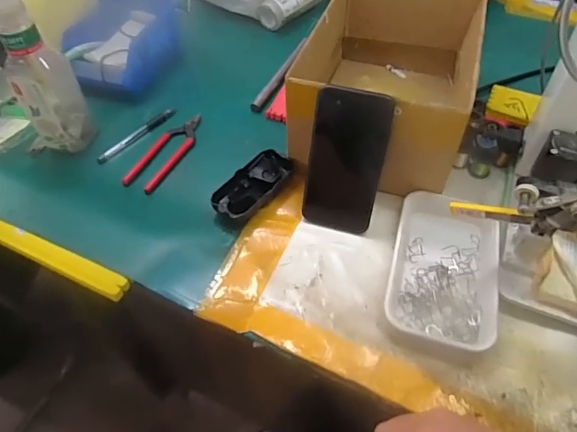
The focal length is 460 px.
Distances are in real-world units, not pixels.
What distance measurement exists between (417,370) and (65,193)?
0.454 m

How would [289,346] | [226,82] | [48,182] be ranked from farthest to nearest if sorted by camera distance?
[226,82]
[48,182]
[289,346]

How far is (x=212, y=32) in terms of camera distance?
802mm

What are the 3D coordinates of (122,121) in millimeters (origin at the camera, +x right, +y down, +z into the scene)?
(-241, -139, 668)

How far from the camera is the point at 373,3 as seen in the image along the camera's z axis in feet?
2.115

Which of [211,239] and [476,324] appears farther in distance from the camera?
[211,239]

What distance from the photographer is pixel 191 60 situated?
0.753 m

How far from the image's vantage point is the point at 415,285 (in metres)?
0.494

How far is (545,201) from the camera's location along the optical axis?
1.320 ft

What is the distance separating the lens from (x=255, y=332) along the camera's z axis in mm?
472

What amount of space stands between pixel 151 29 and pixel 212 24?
147 millimetres

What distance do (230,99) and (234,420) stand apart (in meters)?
0.829

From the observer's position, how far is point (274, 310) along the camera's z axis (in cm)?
48.6

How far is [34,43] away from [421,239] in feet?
1.659

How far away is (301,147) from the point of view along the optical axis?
0.529 metres

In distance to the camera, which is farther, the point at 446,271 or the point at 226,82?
the point at 226,82

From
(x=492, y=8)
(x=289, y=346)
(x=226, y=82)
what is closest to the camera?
(x=289, y=346)

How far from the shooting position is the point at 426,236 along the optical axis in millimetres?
528

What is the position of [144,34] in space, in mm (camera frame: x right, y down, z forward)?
(-221, -281, 695)

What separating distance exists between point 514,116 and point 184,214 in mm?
445

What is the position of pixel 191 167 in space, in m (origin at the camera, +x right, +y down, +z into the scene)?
(-0.128, -0.066, 0.609)

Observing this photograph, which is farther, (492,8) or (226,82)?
(492,8)

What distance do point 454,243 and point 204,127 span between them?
366mm
